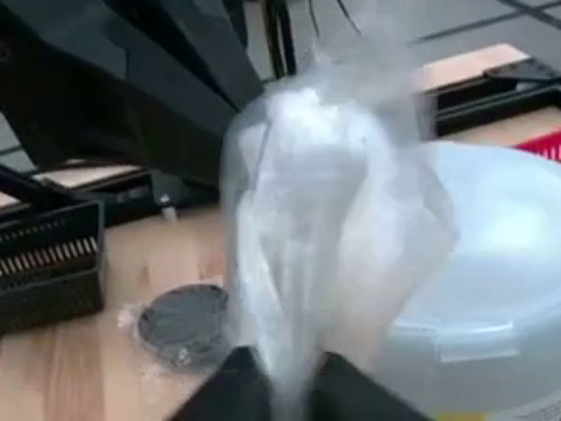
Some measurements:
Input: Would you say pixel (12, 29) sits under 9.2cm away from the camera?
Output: nope
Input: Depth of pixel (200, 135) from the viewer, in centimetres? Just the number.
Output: 13.2
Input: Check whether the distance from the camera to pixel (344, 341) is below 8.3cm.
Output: nope
